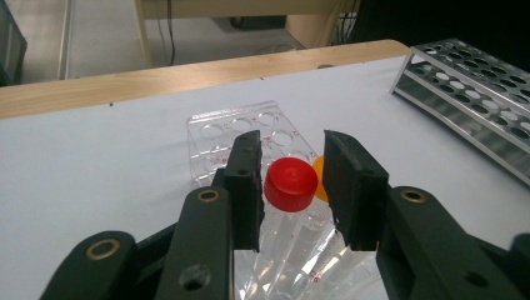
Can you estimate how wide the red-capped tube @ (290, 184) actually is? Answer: roughly 1.7 centimetres
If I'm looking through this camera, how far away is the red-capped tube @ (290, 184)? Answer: Around 9.0 centimetres.
